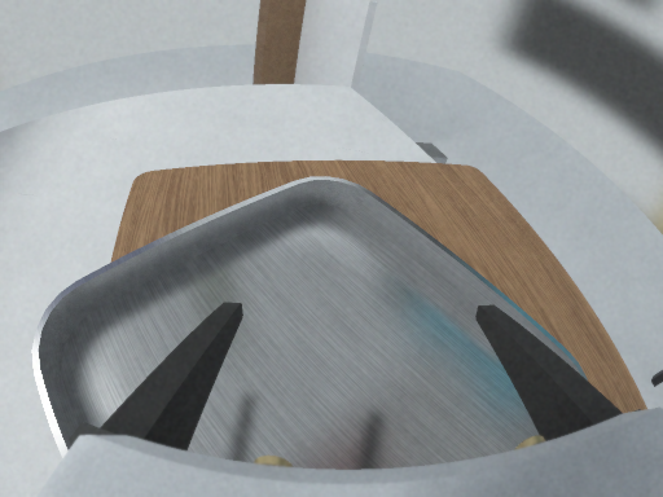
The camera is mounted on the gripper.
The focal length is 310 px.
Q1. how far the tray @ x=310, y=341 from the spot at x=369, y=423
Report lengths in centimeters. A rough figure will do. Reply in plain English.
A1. About 6 centimeters, straight-line.

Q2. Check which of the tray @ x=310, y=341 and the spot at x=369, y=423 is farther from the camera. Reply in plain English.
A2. The tray @ x=310, y=341, I'd say.

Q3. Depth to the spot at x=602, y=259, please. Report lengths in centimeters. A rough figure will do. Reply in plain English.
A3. About 147 centimeters.

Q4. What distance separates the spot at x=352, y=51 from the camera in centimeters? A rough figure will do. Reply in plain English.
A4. Approximately 102 centimeters.

